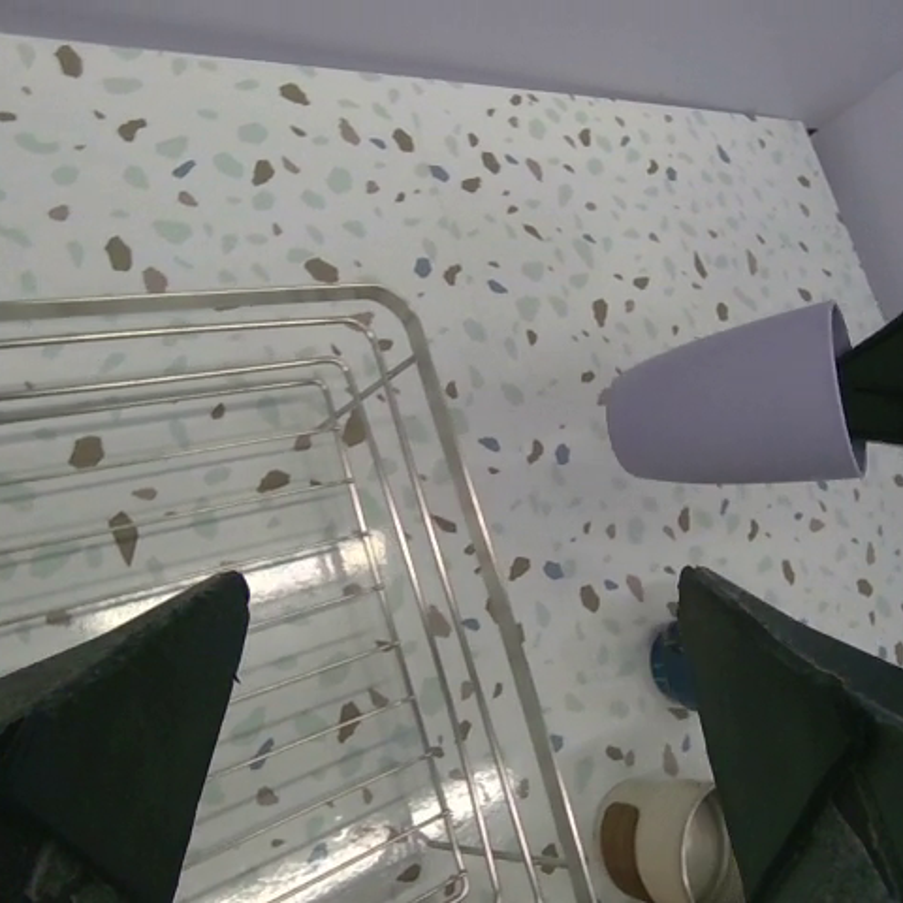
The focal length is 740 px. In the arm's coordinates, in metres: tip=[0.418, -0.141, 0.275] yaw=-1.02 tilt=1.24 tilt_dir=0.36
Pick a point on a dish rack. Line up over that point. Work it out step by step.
Dish rack: pixel (96, 452)
Going straight down, the gripper lands at: (225, 662)
Error right in the image ≈ -0.073 m
Error up in the image ≈ 0.097 m
Image right, in the arm's axes = (cos(yaw), sin(yaw)) = (cos(-1.02), sin(-1.02)) = (0.523, -0.852)
Image up, in the arm's axes = (-sin(yaw), cos(yaw)) = (0.852, 0.523)
Move = error right * image right + error up * image up = -0.073 * (0.523, -0.852) + 0.097 * (0.852, 0.523) = (0.044, 0.113) m
New position = tip + move = (0.418, -0.141) + (0.044, 0.113) = (0.462, -0.028) m
Distance to move = sqrt(0.044^2 + 0.113^2) = 0.121 m
Lined up before moving (within 0.02 m)? 0.121 >= 0.02, so no
